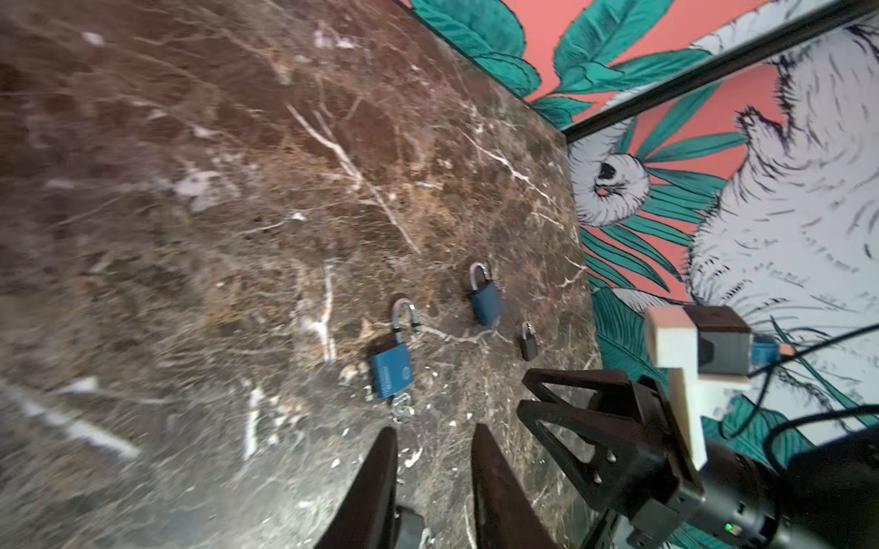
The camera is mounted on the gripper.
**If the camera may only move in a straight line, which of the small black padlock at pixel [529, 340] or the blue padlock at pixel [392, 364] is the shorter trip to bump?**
the blue padlock

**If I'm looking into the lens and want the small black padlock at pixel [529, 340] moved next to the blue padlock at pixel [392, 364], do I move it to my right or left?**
right

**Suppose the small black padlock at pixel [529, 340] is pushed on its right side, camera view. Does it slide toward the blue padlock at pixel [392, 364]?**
yes

